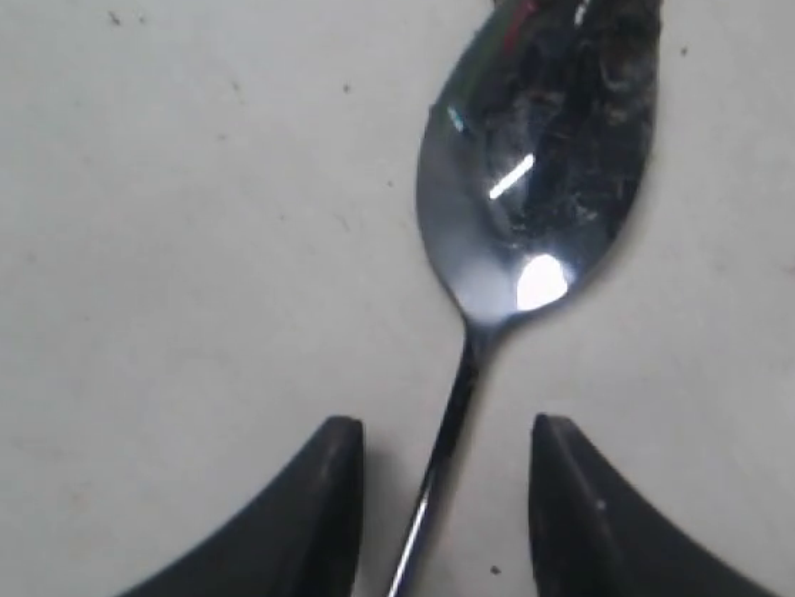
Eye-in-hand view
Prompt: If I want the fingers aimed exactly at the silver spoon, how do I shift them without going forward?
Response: 0.6 inches right, 2.0 inches up

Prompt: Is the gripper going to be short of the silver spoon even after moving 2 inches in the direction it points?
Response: no

